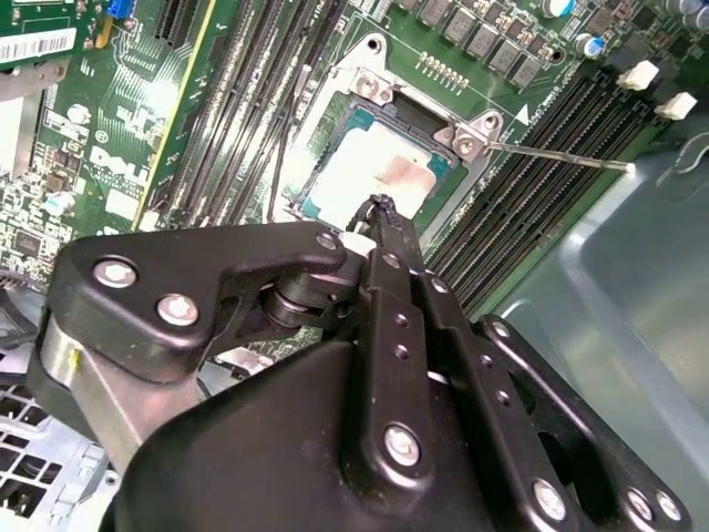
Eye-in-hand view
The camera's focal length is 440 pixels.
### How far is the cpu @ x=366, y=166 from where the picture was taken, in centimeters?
18.3 centimeters, roughly.

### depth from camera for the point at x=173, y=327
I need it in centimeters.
The point at x=173, y=327 sits about 6.9 centimeters away.

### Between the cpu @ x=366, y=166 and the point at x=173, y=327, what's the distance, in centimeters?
My estimate is 13.0 centimeters.

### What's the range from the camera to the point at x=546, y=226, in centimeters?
I'd estimate 20.2 centimeters.

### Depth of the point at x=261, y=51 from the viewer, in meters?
Close to 0.166 meters.

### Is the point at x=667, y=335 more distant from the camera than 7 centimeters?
Yes

